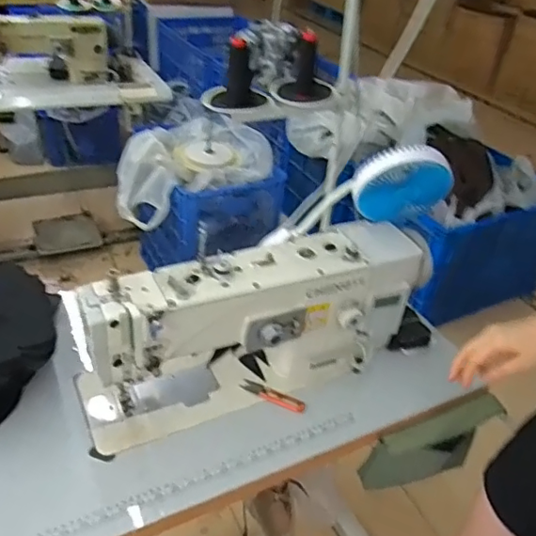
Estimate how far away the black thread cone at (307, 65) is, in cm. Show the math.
Endpoints: (306, 29), (305, 102)
True size: about 13.5 cm
Size in the image = sqrt((306 - 305)^2 + (102 - 29)^2) = 73 px
Focal length: about 550 px
Distance from the camera = focal length * true size / size in the image = 550 * 13.5 / 73 = 101.7 cm
